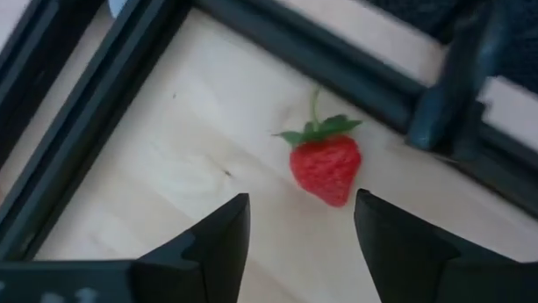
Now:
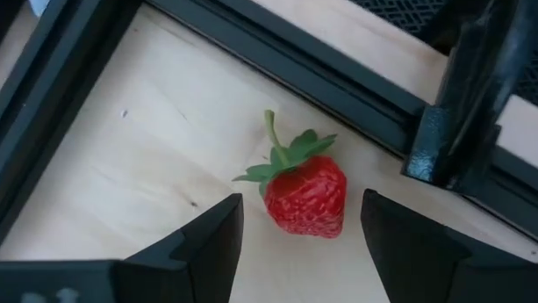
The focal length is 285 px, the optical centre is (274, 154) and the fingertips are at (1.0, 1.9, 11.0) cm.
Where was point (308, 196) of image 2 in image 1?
[328, 159]
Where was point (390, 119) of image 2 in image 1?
[395, 101]
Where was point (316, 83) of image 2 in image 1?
[335, 72]
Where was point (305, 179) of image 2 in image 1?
[327, 147]
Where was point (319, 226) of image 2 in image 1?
[331, 187]
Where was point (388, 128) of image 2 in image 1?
[393, 108]
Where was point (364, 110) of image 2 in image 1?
[374, 92]
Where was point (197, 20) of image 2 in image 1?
[236, 19]
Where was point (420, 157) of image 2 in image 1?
[420, 130]
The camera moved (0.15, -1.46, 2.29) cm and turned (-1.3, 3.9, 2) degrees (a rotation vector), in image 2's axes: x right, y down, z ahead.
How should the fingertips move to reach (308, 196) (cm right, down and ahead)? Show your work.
Same point in image 1: (328, 159)
Lens distortion: small
Corrected for the turn = (328, 159) rotated by (1.3, -3.9, -2) degrees = (308, 151)
Parallax in y = 151 − 196 = -45 px
Pixels from centre = 151 − 154 = -3 px
Depth = (focal length × move down − pixels from centre × move ahead) ÷ parallax = (285 × (-1.46) − (-3) × 2.29) ÷ (-45) = (-416.1 − (-6.87)) ÷ (-45) = -409.23 ÷ (-45) = 9.1 cm
Right of the camera = (x − centre x) × depth ÷ focal length = (308 − 274) × 9.1 ÷ 285 = 1.1 cm
Down from the camera = (y − centre y) × depth ÷ focal length = (196 − 154) × 9.1 ÷ 285 = 1.3 cm
From the fingertips = (right, down, depth) − fingertips = (1.1, 1.3, 9.1) − (1.0, 1.9, 11.0) = (0.1, -0.6, -1.9) cm
Between the fingers? maybe
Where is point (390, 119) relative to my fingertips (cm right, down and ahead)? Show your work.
Same point in image 1: (395, 101)
Lens distortion: small
Corrected for the turn = (395, 101) rotated by (1.3, -3.9, -2) degrees = (371, 92)
Parallax in y = 92 − 119 = -27 px
Pixels from centre = 92 − 154 = -62 px
Depth = (focal length × move down − pixels from centre × move ahead) ÷ parallax = (285 × (-1.46) − (-62) × 2.29) ÷ (-27) = (-416.1 − (-141.98)) ÷ (-27) = -274.12 ÷ (-27) = 10.2 cm
Right of the camera = (x − centre x) × depth ÷ focal length = (390 − 274) × 10.2 ÷ 285 = 4.2 cm
Down from the camera = (y − centre y) × depth ÷ focal length = (119 − 154) × 10.2 ÷ 285 = -1.3 cm
From the fingertips = (right, down, depth) − fingertips = (4.2, -1.3, 10.2) − (1.0, 1.9, 11.0) = (3.2, -3.2, -0.8) cm
Between the fingers? no
